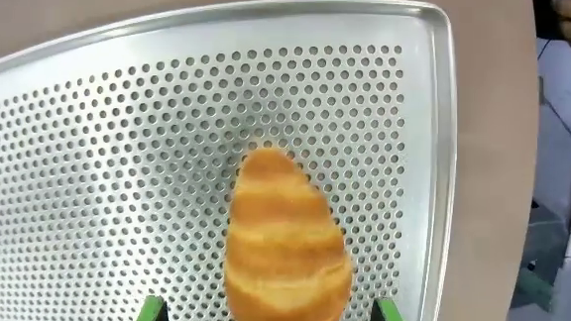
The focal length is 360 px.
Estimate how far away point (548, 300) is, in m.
0.664
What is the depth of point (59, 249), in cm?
20.6
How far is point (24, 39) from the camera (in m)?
0.164
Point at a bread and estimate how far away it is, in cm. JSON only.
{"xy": [286, 262], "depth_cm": 16.6}
